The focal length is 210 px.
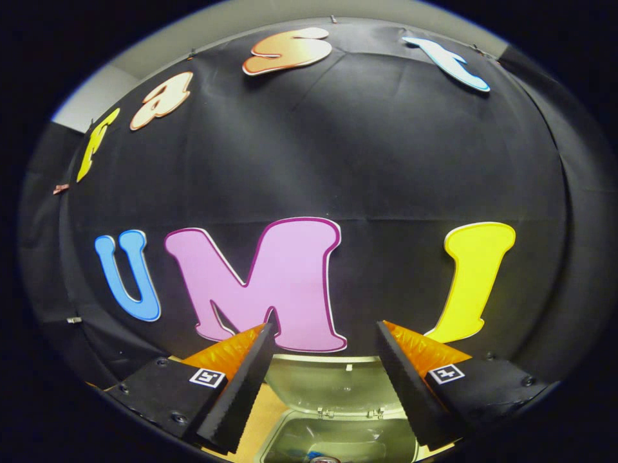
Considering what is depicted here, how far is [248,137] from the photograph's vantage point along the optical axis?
0.302 meters

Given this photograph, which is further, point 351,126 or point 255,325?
point 255,325

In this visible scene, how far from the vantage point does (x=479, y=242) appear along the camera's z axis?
0.853 ft

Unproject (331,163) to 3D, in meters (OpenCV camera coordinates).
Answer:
(0.031, -0.112, 0.287)

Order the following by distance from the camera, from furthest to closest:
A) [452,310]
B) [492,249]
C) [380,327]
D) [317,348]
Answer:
1. [317,348]
2. [452,310]
3. [492,249]
4. [380,327]

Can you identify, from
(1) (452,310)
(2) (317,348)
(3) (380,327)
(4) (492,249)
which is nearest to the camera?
(3) (380,327)

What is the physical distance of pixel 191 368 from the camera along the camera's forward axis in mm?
63

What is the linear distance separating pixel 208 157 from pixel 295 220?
20.4 cm

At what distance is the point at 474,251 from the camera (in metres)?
0.263

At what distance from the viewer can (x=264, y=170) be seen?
30.2 centimetres

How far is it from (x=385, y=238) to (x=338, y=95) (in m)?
0.278

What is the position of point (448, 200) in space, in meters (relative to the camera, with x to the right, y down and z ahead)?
(0.212, -0.056, 0.264)

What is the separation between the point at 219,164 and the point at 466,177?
0.409 meters

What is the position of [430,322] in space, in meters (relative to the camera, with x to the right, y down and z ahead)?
(0.218, 0.187, 0.297)

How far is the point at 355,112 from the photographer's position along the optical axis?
27.4 centimetres

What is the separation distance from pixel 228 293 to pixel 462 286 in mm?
415

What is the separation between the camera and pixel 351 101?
272 millimetres

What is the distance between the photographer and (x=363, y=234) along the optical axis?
289mm

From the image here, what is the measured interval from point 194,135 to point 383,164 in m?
0.348

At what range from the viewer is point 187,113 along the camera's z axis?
1.037 feet

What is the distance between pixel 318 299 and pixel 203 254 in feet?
0.713

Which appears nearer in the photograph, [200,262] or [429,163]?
[429,163]

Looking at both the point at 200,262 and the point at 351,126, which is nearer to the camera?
the point at 351,126
